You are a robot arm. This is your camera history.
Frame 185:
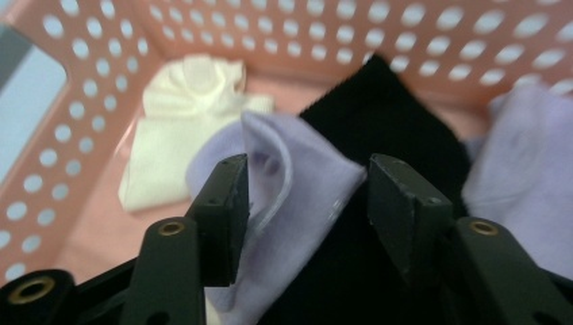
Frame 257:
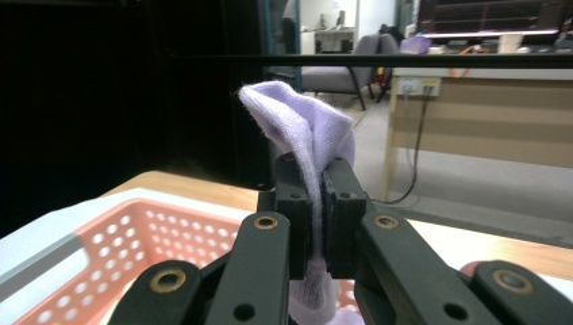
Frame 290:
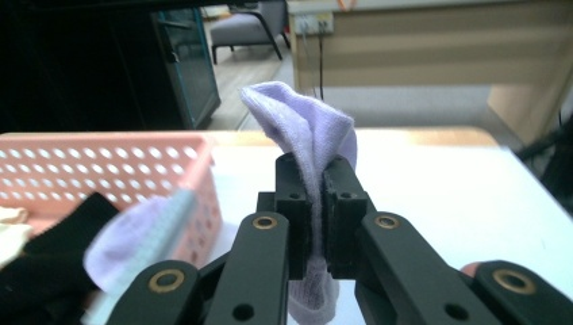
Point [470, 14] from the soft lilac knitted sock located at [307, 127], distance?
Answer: Around 56.0 inches.
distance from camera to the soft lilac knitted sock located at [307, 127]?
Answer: Estimated at 3.9 inches.
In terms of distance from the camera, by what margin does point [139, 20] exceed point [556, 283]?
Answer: 40.7 inches.
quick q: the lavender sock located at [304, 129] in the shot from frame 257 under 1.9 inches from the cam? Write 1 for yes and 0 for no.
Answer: 0
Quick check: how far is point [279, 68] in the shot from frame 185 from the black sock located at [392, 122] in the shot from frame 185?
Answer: I get 3.1 inches.
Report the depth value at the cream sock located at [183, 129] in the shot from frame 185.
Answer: It's about 6.7 inches away.
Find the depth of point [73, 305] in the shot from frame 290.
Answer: The camera is 7.3 inches from point [73, 305] in the shot from frame 290.
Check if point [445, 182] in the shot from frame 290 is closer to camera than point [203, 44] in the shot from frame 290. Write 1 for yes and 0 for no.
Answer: 1
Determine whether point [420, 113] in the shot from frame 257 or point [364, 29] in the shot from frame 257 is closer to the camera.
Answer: The nearer one is point [420, 113] in the shot from frame 257.
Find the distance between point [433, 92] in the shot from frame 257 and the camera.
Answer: Around 48.9 inches.
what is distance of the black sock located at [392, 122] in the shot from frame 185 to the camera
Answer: About 6.2 inches from the camera.
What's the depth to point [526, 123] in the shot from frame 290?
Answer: 57.5 inches.
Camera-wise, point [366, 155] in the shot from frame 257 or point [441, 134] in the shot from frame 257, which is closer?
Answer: Point [441, 134] in the shot from frame 257, by the look of it.
